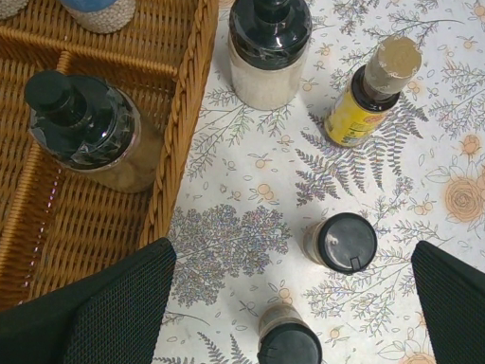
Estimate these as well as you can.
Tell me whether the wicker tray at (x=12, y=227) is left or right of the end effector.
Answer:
left
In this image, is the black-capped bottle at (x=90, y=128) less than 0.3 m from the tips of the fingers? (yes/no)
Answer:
yes
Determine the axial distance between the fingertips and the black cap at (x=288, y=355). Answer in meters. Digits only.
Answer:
0.006
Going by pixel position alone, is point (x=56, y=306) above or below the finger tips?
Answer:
below
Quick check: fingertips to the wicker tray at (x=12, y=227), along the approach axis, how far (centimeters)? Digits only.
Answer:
8.6
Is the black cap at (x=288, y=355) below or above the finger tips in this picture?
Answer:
below
